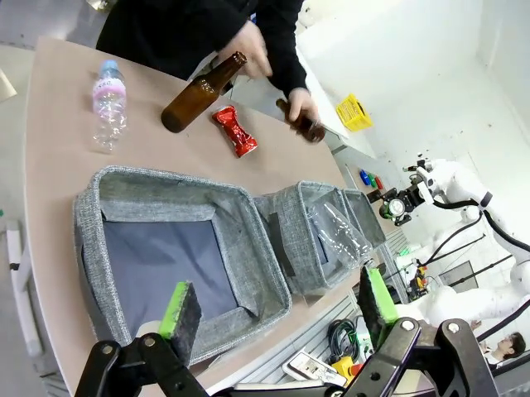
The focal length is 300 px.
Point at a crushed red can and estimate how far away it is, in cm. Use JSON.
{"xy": [225, 116], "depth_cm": 64.8}
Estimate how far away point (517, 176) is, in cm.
253.1
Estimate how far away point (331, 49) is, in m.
1.983
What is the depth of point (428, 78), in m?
2.955
